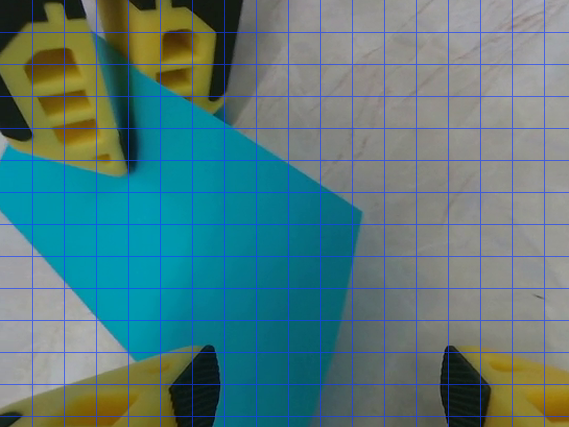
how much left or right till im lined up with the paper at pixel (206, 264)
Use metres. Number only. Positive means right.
-0.038
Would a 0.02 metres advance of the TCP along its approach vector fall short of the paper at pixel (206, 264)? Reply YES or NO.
YES.
